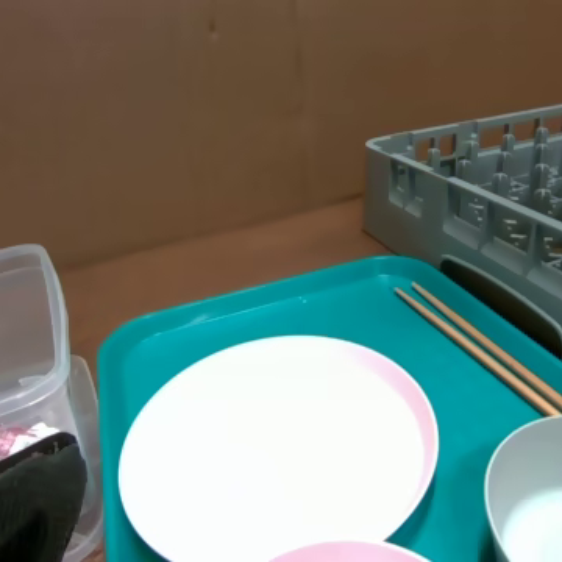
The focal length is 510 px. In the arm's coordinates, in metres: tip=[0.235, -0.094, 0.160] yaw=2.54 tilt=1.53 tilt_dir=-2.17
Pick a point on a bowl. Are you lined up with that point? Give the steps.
Bowl: at (531, 522)
Where the gripper would land if it went straight down: below the image
Error right in the image ≈ 0.097 m
Error up in the image ≈ 0.101 m
Image right, in the arm's axes = (cos(yaw), sin(yaw)) = (cos(2.54), sin(2.54)) = (-0.824, 0.566)
Image up, in the arm's axes = (-sin(yaw), cos(yaw)) = (-0.566, -0.824)
Move = error right × image right + error up × image up = 0.097 × (-0.824, 0.566) + 0.101 × (-0.566, -0.824) = (-0.137, -0.028) m
New position = tip + move = (0.235, -0.094) + (-0.137, -0.028) = (0.098, -0.122) m
Length of the move = √((-0.137)² + (-0.028)²) = 0.140 m
Lined up (within 0.02 m)? 0.140 ≥ 0.02, so no
